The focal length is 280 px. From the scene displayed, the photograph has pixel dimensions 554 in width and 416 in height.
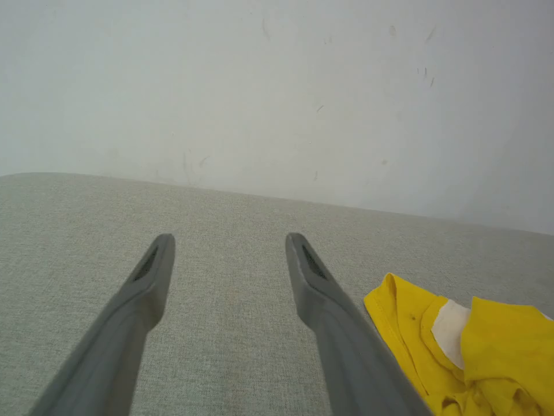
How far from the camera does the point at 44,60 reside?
1.432 ft

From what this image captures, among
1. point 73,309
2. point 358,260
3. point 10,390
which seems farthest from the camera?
point 358,260

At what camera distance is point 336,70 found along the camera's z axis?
495 millimetres

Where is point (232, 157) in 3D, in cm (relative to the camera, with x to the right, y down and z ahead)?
(-8.8, -10.1, 56.3)

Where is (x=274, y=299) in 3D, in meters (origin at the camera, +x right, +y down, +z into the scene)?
(-0.002, 0.078, 0.248)

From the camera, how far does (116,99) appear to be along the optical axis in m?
0.483

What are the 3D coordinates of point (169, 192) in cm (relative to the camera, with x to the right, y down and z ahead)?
(-15.5, -2.2, 39.8)

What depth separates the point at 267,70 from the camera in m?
0.484

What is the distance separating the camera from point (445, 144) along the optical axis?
586 mm

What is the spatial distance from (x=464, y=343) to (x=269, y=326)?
13.1 cm

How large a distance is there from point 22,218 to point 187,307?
23.3cm

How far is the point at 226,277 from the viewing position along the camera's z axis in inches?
10.19

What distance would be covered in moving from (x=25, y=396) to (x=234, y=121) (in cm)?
47.1

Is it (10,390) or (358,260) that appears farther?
(358,260)

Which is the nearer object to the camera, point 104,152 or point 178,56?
point 178,56

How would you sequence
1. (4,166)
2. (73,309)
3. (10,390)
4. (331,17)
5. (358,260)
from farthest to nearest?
(4,166) > (331,17) > (358,260) > (73,309) > (10,390)

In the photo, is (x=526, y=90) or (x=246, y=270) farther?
(x=526, y=90)

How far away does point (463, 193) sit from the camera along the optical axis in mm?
650

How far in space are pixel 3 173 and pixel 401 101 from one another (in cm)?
82.0

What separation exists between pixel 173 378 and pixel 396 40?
55.3 centimetres

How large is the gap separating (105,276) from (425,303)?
27.0 centimetres

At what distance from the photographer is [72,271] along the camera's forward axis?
0.231 meters

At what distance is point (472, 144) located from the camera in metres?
0.592
